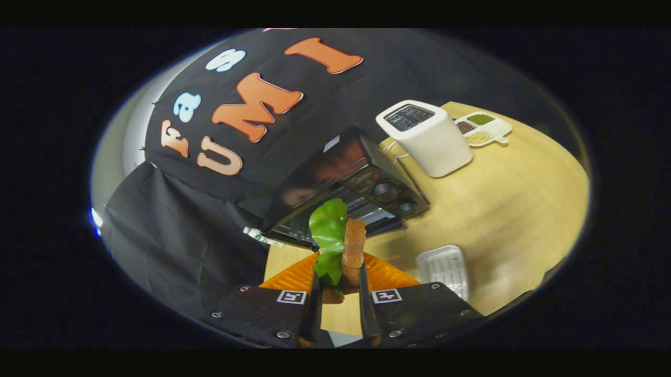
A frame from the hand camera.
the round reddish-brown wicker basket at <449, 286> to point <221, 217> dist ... not in view
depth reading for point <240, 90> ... 44.3 cm
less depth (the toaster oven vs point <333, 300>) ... point <333, 300>
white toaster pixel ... <427, 139>
